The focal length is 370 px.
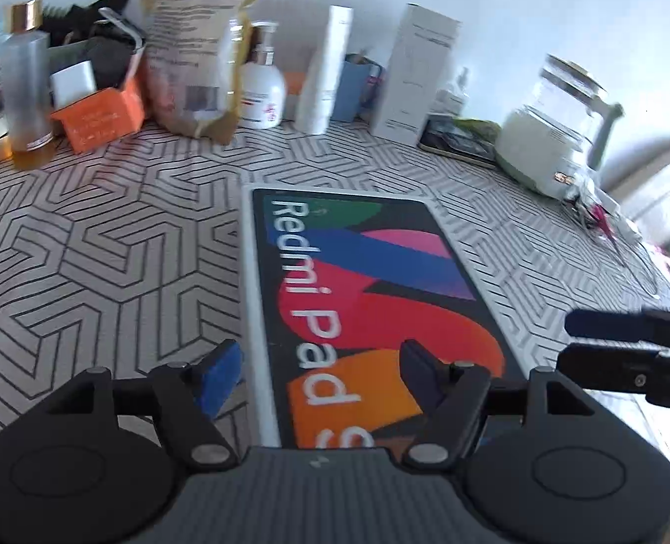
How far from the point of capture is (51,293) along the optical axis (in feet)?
0.686

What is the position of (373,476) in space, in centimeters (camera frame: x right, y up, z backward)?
(0.7, -3.3, -5.4)

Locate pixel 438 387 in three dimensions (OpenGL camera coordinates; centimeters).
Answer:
(3.1, -3.5, -10.5)

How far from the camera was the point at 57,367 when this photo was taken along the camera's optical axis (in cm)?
17.6

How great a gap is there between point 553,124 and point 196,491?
0.681 m

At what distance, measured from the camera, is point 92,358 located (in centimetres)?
19.0

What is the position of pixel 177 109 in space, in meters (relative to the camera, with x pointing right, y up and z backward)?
(-0.182, 0.189, -0.372)

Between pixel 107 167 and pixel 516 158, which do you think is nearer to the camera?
pixel 107 167

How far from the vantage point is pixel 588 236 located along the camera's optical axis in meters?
0.535

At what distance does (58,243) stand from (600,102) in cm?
73.7

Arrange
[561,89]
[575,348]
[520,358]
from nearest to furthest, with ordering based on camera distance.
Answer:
[575,348] → [520,358] → [561,89]

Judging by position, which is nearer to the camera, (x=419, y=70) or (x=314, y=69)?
(x=314, y=69)

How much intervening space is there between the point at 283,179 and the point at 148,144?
0.170 m

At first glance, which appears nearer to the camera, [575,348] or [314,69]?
[575,348]

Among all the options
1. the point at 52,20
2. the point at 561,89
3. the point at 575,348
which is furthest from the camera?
the point at 561,89

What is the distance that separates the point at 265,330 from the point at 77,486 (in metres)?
0.152

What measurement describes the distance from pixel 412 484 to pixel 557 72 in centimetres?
66.0

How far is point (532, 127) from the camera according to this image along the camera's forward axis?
528 mm

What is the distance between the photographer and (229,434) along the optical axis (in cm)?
18.7

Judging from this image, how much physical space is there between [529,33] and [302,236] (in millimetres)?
681

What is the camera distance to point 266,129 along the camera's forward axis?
1.549ft

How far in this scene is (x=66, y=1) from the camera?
32.2cm

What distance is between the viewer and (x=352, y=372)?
191 millimetres
